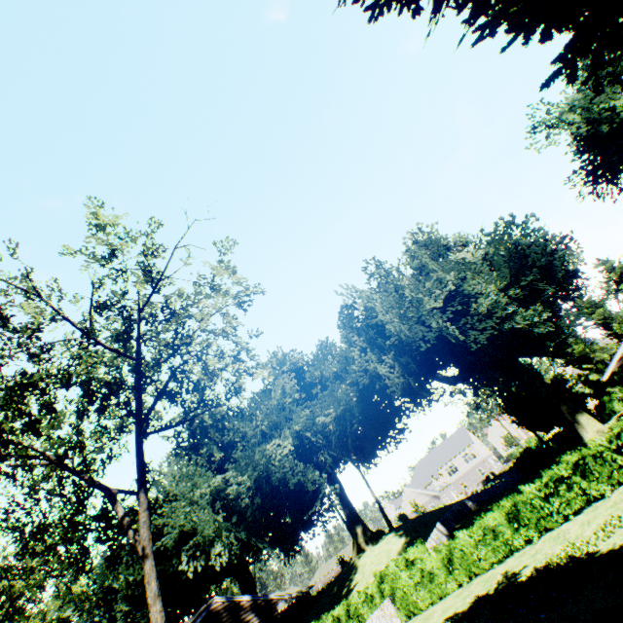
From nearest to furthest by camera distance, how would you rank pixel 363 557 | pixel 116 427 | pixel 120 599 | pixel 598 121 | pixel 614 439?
pixel 614 439
pixel 116 427
pixel 598 121
pixel 120 599
pixel 363 557

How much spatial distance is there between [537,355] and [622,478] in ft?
70.1

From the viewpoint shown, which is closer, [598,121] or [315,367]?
[598,121]

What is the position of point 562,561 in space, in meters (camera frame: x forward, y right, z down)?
(11.33, 9.12, 9.08)

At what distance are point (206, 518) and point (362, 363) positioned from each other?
67.1ft

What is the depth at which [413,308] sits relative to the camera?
21.6 m

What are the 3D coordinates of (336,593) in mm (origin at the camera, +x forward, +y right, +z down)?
(38531, 3070, 34859)

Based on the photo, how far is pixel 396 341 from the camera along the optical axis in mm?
28172

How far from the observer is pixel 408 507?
65.4 meters

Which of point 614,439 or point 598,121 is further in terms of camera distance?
point 598,121

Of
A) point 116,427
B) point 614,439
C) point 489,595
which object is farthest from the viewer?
point 116,427

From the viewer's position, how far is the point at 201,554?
2823cm

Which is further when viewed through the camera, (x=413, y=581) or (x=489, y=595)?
(x=413, y=581)

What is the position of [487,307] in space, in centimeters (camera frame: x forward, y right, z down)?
(2327, 1312, -33)

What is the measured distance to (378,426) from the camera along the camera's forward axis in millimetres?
44156

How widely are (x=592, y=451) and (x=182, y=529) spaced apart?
31.0m

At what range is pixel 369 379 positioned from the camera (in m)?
30.4

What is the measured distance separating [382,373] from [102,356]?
21688 mm

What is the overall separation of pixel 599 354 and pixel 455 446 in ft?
145

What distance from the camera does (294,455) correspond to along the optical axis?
33500 millimetres

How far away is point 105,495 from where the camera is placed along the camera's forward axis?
49.5 feet

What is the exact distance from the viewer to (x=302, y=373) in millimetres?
51812

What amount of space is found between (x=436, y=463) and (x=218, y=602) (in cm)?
6627
